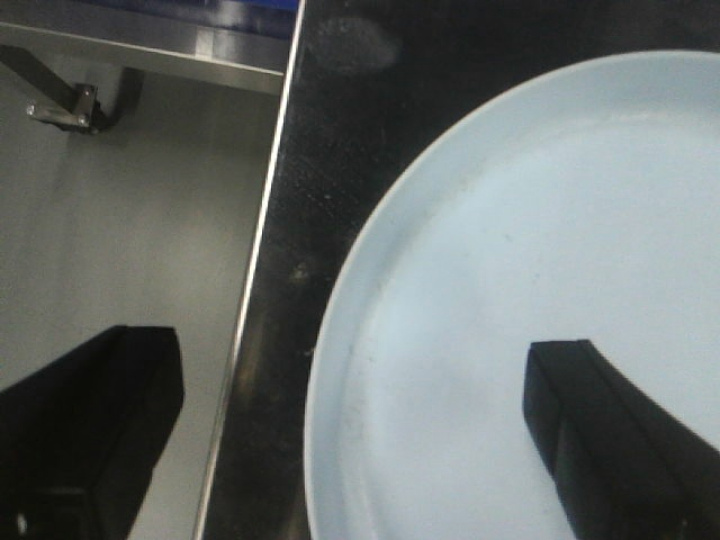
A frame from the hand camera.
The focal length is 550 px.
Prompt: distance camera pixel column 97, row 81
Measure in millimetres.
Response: Approximately 1016 millimetres.

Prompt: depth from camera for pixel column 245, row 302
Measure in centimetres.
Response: Depth: 15 centimetres.

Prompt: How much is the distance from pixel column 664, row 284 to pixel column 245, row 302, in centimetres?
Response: About 11 centimetres.

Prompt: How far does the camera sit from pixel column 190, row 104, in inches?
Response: Maybe 40 inches.

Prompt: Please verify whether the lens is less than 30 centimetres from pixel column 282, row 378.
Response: Yep.

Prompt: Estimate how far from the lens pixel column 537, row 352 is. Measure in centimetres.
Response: It's 11 centimetres away.

